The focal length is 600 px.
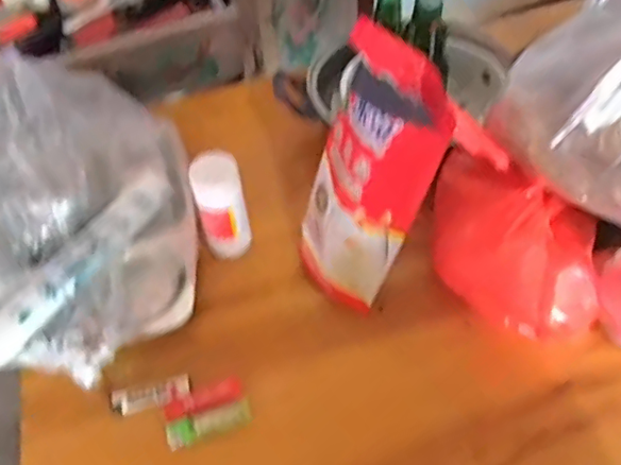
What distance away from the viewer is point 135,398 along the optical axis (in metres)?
0.573

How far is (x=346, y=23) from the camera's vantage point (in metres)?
1.293

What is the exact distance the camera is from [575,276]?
549 mm

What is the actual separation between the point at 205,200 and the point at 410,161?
22.6 centimetres

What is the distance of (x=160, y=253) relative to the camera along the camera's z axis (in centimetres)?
67.3

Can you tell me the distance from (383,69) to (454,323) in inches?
10.25

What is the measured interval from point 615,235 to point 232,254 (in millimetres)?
394

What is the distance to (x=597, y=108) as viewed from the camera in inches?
17.07

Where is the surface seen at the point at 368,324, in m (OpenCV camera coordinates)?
(0.061, 0.098, 0.634)

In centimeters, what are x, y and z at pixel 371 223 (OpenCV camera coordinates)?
(5.7, -0.9, 56.0)

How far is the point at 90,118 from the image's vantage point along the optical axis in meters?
0.707

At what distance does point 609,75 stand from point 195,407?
0.450m

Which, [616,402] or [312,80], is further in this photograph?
[312,80]

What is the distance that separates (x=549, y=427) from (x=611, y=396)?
0.221 feet

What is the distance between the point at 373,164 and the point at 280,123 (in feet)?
1.099

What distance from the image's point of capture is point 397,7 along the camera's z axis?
0.689 metres

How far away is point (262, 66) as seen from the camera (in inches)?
47.72

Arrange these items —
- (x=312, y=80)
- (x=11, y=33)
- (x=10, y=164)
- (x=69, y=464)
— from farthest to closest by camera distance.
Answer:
(x=11, y=33), (x=312, y=80), (x=10, y=164), (x=69, y=464)

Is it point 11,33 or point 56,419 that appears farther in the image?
point 11,33

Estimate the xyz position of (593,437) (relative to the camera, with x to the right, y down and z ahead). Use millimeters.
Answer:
(251, 183, 534)

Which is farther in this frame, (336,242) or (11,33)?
(11,33)

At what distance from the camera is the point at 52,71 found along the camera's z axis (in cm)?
66.8

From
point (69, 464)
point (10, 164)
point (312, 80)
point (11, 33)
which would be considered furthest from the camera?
point (11, 33)
